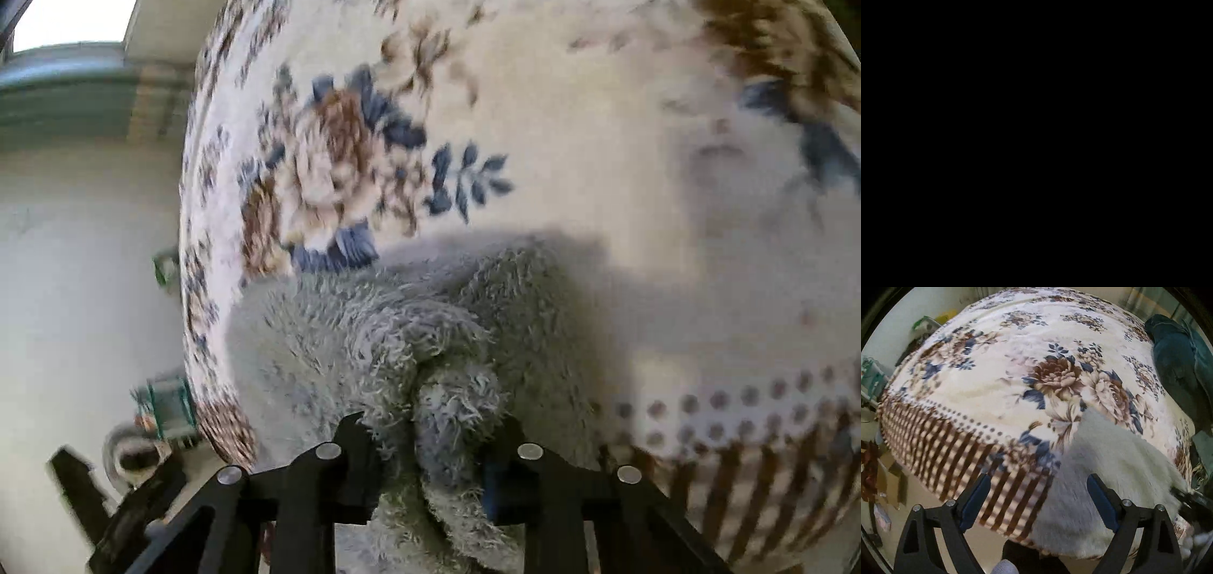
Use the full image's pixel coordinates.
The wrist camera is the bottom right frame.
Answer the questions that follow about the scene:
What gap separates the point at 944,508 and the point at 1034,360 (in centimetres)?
39.7

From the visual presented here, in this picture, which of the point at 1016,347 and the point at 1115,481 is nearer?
the point at 1115,481

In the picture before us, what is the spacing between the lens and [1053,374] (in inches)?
13.77

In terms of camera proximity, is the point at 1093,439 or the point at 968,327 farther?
the point at 968,327

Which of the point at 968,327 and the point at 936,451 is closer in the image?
the point at 936,451

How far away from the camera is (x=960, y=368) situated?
0.342 metres

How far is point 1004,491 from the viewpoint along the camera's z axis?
0.259 meters

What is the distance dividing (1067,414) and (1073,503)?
20.0 cm

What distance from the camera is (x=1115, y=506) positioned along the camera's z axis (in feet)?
0.232

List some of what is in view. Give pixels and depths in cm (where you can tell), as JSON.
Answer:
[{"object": "dark teal garment", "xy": [1180, 360]}, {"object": "flower-patterned blanket", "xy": [993, 375], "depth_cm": 33.4}]

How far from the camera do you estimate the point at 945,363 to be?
348 millimetres

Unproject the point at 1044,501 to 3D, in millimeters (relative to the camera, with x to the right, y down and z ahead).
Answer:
(17, 135, 258)

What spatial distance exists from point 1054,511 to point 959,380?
16.41 inches

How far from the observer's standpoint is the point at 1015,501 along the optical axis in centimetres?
25.4

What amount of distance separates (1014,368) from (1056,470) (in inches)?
11.22

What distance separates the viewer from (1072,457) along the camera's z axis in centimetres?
28.9

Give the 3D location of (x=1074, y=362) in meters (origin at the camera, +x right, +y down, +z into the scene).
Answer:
(0.119, -0.226, 0.373)

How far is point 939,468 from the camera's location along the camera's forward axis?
256 millimetres
